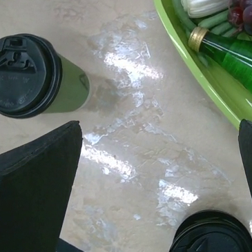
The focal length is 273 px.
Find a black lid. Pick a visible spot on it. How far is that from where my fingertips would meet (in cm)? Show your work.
Where the fingertips would meet: at (158, 126), depth ~ 14.9 cm
Black lid: at (214, 238), depth ~ 27.7 cm
Forward = object depth - fingertip depth = 27.7 - 14.9 = 12.8 cm
Right of the fingertips ~ 5.6 cm
Down from the fingertips ~ 13.1 cm
Straight-line distance = sqrt(forward**2 + right**2 + down**2) = sqrt(12.8**2 + 5.6**2 + 13.1**2) = 19.2 cm
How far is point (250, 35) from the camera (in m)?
0.303
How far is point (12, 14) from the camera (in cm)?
42.6
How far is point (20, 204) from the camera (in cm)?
8.5
